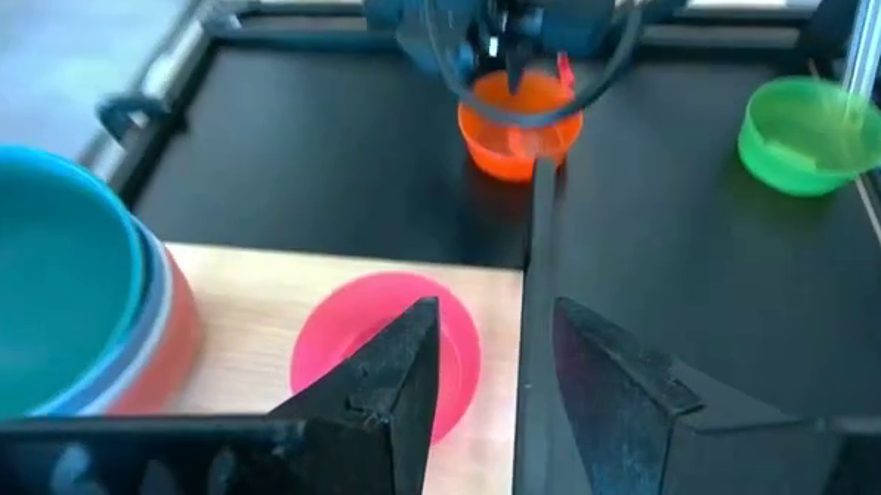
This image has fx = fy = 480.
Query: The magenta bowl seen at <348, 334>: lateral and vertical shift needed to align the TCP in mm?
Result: left 81, down 117
